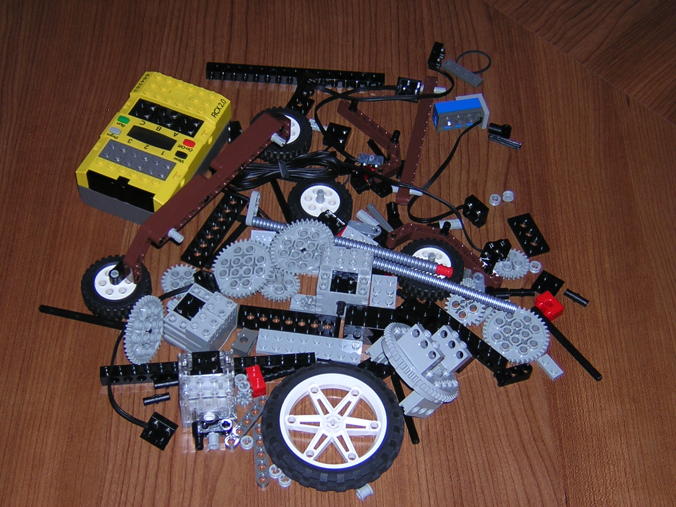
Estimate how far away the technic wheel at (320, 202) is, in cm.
79.8
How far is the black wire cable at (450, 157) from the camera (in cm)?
83.8
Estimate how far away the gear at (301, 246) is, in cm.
75.7
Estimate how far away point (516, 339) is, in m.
0.747
